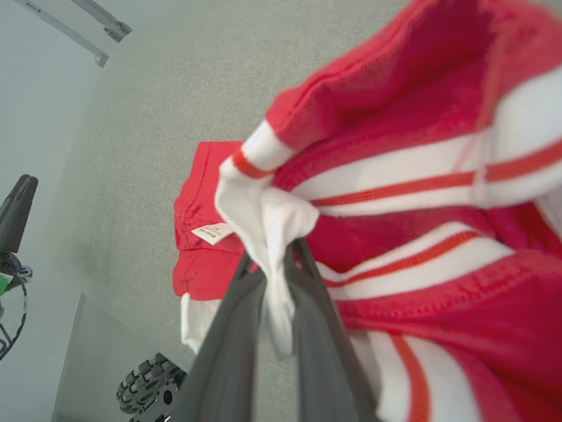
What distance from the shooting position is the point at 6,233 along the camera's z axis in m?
0.305

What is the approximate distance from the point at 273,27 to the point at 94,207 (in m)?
0.360

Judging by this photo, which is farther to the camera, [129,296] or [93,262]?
[93,262]

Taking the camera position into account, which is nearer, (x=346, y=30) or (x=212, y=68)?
(x=346, y=30)

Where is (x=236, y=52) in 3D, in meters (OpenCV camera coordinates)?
(-0.050, -0.178, 0.318)

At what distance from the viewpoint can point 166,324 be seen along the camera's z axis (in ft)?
0.938

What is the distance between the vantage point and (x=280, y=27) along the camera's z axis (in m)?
0.293

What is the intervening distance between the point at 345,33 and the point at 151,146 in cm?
26.5

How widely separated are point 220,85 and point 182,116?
0.208ft

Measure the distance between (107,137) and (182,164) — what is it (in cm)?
22.7

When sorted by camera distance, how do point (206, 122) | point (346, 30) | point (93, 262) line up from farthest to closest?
point (93, 262)
point (206, 122)
point (346, 30)

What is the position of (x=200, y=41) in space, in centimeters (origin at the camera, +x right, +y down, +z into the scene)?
(-10.5, -22.2, 36.5)

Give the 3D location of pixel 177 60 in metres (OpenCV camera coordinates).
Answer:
(-0.143, -0.209, 0.386)

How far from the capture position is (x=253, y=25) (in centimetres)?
31.7

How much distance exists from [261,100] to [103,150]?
1.062 feet

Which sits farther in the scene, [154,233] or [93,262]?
[93,262]

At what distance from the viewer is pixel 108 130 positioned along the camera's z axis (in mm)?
455

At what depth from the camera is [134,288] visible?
1.079 ft

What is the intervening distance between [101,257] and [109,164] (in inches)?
5.61

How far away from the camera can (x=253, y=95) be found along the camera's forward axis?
0.284 metres

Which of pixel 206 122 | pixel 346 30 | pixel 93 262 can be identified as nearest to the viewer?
pixel 346 30

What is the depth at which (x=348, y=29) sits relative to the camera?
0.247 m

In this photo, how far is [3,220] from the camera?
0.307m
